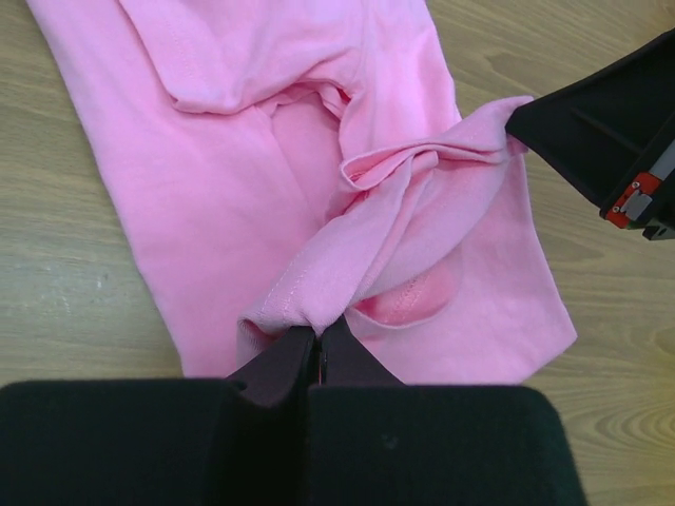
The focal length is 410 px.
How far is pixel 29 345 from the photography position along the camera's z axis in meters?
0.175

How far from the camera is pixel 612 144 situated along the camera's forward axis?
0.166m

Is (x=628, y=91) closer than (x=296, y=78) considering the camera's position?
Yes

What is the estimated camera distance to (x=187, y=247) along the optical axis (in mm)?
205

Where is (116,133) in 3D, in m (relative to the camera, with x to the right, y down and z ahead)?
(-0.111, -0.062, 0.204)

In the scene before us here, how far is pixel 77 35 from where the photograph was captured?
203 millimetres

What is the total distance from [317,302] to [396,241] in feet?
0.159

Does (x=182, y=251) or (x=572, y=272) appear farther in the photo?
(x=572, y=272)

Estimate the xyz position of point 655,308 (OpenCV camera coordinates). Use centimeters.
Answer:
(27.7, 4.4, 35.9)

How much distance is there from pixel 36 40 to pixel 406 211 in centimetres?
19.7

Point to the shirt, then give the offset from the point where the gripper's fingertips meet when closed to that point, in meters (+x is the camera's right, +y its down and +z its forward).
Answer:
[244,158], offset (-0.047, -0.074, 0.079)

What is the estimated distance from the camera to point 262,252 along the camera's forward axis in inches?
8.80

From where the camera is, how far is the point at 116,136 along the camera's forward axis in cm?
20.3

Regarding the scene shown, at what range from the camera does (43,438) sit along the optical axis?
0.031 metres

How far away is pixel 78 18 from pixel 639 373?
45.2 centimetres

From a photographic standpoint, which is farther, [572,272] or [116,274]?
[572,272]

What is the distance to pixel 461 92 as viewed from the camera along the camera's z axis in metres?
0.311

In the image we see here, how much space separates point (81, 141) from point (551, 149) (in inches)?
8.83
